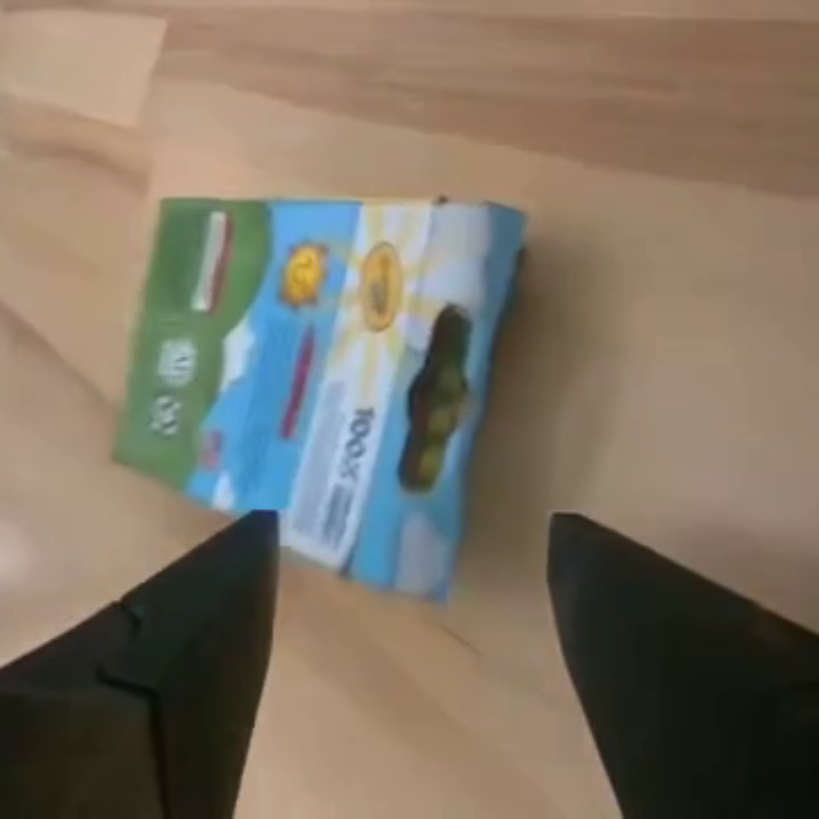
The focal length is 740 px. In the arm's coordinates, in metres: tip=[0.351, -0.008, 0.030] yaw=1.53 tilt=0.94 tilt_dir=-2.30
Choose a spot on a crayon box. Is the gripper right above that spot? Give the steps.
Crayon box: at (321, 387)
Spot straight below the gripper: (571, 543)
Gap right in the image: about -0.036 m
Gap up in the image: about 0.031 m
Image right, in the arm's axes = (cos(yaw), sin(yaw)) = (cos(1.53), sin(1.53)) = (0.041, 0.999)
Image up, in the arm's axes = (-sin(yaw), cos(yaw)) = (-0.999, 0.041)
Move = gap right * image right + gap up * image up = -0.036 * (0.041, 0.999) + 0.031 * (-0.999, 0.041) = (-0.032, -0.035) m
Target = tip + move = (0.351, -0.008) + (-0.032, -0.035) = (0.319, -0.043) m
Length of the move = sqrt((-0.032)^2 + (-0.035)^2) = 0.047 m
Lined up (within 0.02 m)? 0.047 >= 0.02, so no
